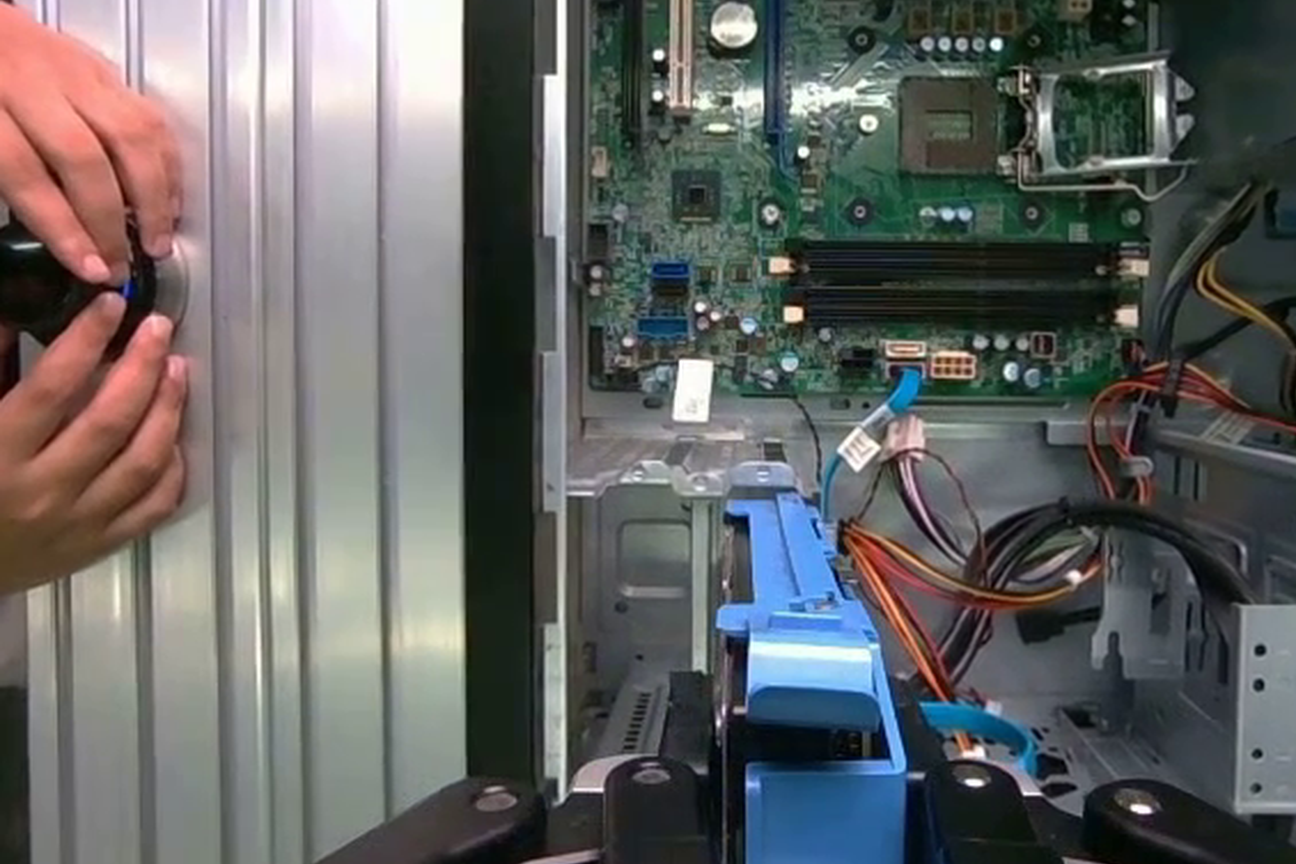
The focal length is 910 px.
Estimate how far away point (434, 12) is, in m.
0.416
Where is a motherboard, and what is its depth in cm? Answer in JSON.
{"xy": [817, 21], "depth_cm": 39.6}
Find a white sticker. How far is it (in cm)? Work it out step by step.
Pixel: (696, 374)
Opposite edges: (690, 423), (696, 361)
Size in pixels = √((696 - 690)² + (423 - 361)²) = 62 px
Real size ≈ 2.4 cm
Distance from the camera = focal length × real size / size in pixels = 910 × 2.4 / 62 = 35.2 cm
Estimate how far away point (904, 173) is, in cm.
39.6
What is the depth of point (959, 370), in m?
0.390
